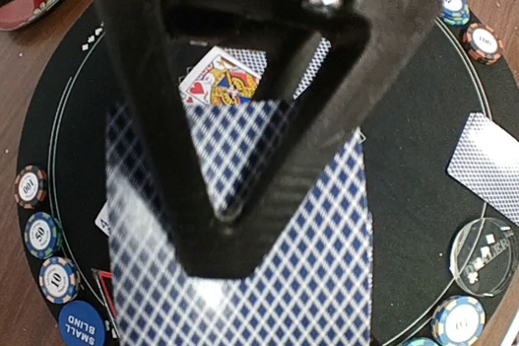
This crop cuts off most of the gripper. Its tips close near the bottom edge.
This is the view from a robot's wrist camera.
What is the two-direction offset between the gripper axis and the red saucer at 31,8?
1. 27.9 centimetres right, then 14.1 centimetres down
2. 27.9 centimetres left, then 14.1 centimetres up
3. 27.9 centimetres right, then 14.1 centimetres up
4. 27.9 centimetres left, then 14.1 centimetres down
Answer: 2
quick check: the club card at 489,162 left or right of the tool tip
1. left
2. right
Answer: 2
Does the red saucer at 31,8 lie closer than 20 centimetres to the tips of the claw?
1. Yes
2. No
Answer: 2
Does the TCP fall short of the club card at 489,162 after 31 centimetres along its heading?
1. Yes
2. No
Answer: 2
